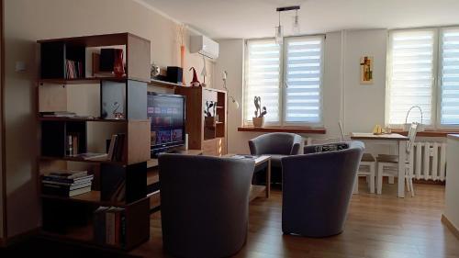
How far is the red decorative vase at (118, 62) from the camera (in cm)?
276.8
